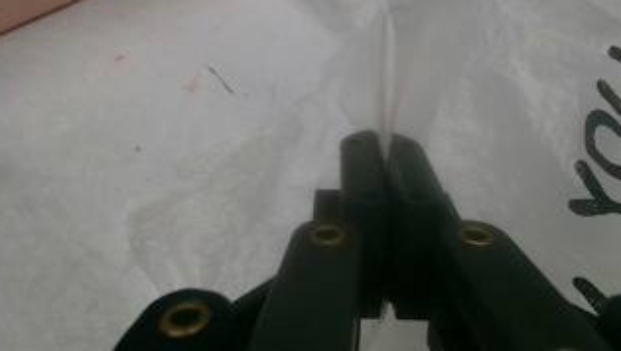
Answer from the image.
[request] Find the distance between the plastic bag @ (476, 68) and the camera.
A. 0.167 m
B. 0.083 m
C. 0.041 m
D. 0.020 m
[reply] A. 0.167 m
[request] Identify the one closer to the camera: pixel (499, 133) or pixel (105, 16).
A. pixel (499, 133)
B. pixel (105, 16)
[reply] A. pixel (499, 133)
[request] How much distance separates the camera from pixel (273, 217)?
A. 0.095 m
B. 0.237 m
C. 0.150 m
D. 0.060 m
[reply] C. 0.150 m
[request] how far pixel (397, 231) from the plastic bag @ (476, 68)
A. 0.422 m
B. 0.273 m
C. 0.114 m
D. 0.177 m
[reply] C. 0.114 m
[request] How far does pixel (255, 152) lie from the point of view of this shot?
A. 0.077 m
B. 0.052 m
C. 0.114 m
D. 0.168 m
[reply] D. 0.168 m
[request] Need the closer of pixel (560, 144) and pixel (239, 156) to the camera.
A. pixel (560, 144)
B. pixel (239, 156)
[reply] A. pixel (560, 144)
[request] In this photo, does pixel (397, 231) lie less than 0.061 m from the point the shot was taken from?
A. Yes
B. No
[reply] B. No
